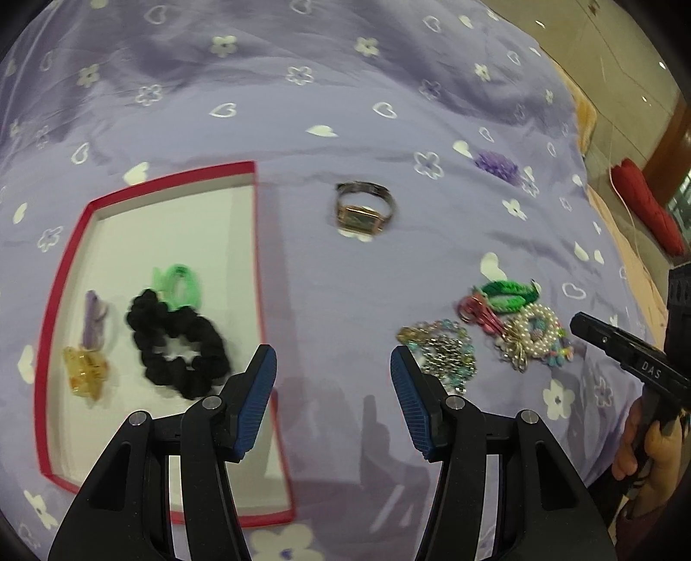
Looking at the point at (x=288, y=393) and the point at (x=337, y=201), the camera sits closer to the point at (x=288, y=393).
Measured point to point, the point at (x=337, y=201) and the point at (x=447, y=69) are 401 mm apart.
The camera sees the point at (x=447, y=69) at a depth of 347 mm.
